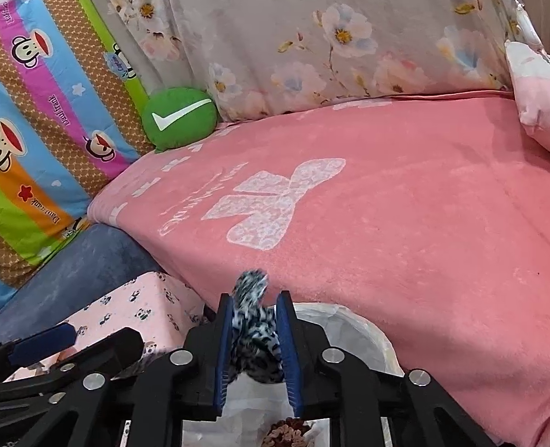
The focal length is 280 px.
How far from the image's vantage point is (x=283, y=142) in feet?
2.493

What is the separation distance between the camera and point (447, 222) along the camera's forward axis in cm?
32.6

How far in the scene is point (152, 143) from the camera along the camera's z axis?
4.051 feet

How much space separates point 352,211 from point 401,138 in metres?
0.256

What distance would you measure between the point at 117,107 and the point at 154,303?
1.019 meters

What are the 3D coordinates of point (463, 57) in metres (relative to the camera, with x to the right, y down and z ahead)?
(0.504, -0.435, 0.529)

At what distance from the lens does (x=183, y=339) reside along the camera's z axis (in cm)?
44.4

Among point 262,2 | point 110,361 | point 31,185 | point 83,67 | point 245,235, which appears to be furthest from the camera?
point 83,67

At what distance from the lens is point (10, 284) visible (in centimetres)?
74.7

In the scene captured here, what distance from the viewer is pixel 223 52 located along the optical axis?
36.87 inches

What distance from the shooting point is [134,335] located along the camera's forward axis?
120 millimetres

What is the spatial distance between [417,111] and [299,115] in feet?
1.392

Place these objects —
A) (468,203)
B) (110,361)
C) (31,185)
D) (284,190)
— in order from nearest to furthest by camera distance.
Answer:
(110,361) < (468,203) < (284,190) < (31,185)

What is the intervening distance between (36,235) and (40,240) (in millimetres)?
28

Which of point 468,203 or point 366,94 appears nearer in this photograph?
point 468,203

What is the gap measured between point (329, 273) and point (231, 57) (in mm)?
942

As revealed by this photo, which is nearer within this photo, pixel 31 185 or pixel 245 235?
pixel 245 235

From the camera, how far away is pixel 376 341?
27.0 centimetres

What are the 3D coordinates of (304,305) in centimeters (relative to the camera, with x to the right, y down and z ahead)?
(3.7, 10.1, 34.1)

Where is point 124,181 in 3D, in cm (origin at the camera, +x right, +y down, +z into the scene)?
(-61.8, -18.2, 105.9)

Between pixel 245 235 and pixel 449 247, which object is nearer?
pixel 449 247

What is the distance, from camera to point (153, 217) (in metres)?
0.660

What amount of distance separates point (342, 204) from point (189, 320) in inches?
15.08
